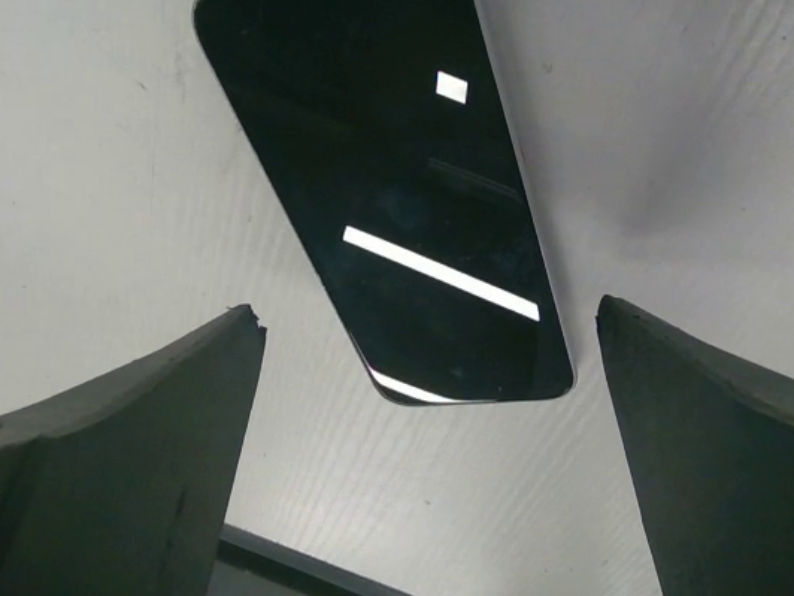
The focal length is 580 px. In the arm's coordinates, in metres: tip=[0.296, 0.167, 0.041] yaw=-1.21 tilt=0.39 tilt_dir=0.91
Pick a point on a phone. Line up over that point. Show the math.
Phone: pixel (348, 54)
Where the gripper would land: (449, 258)
Error right in the picture ≈ -0.026 m
Error up in the picture ≈ 0.058 m
Picture right, in the arm's axes = (cos(yaw), sin(yaw)) = (cos(-1.21), sin(-1.21)) = (0.353, -0.936)
Picture up, in the arm's axes = (-sin(yaw), cos(yaw)) = (0.936, 0.353)
Move = error right × picture right + error up × picture up = -0.026 × (0.353, -0.936) + 0.058 × (0.936, 0.353) = (0.045, 0.045) m
Goal = tip + move = (0.296, 0.167) + (0.045, 0.045) = (0.341, 0.212) m
Distance to move = √(0.045² + 0.045²) = 0.064 m
Already lined up (within 0.02 m)? 0.064 ≥ 0.02, so no
